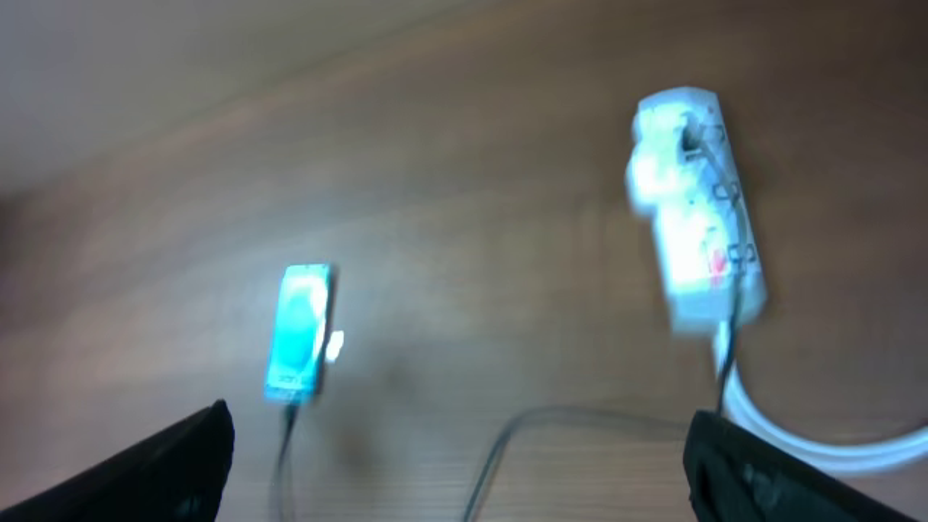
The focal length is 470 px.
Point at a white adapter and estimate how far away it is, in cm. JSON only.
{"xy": [685, 186], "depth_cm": 37.0}
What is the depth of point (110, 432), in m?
0.605
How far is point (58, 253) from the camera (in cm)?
75.6
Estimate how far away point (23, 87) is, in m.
0.626
